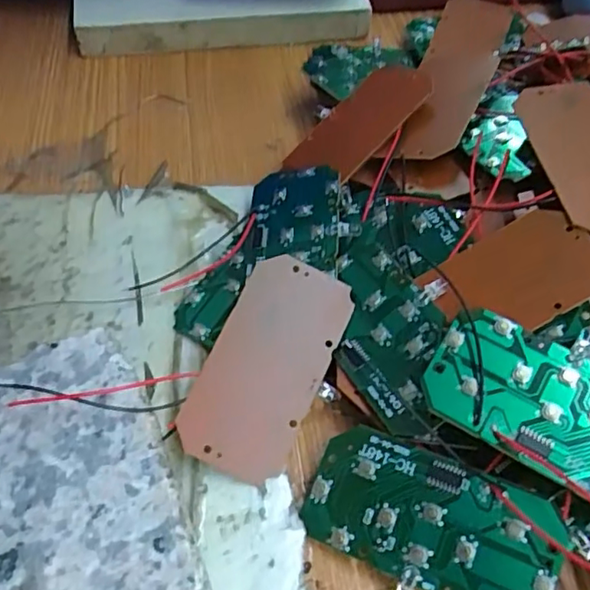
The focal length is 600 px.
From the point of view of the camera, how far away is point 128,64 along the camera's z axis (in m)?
0.333

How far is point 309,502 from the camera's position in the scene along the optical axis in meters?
0.190

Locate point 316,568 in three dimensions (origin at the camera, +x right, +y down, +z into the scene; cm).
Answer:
(0.6, 8.3, 18.2)

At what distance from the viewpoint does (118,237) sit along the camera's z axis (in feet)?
0.834

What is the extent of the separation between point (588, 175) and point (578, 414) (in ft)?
0.286

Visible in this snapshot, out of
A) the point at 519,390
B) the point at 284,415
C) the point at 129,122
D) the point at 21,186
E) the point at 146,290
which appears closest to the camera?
the point at 519,390

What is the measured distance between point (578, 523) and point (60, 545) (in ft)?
0.486

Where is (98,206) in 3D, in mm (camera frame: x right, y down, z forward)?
(-85, -38, 265)

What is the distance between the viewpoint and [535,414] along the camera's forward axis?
0.176 metres

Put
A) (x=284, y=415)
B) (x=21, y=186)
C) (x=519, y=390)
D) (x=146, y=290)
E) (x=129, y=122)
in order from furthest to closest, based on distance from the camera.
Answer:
(x=129, y=122) > (x=21, y=186) > (x=146, y=290) > (x=284, y=415) > (x=519, y=390)

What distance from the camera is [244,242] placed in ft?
0.797

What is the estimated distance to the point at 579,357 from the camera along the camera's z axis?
18.1 cm

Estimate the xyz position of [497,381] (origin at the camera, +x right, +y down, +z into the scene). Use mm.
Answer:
(61, 26, 181)

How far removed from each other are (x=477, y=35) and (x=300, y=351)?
22.3 centimetres

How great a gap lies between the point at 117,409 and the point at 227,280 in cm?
6.9

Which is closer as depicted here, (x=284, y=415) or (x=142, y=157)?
(x=284, y=415)

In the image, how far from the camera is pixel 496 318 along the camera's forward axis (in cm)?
18.8

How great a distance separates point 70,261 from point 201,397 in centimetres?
8.9

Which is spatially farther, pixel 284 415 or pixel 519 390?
pixel 284 415

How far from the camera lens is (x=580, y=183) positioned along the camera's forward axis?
208mm

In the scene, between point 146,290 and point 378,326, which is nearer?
point 378,326

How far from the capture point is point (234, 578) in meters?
0.180

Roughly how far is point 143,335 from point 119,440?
0.165 feet
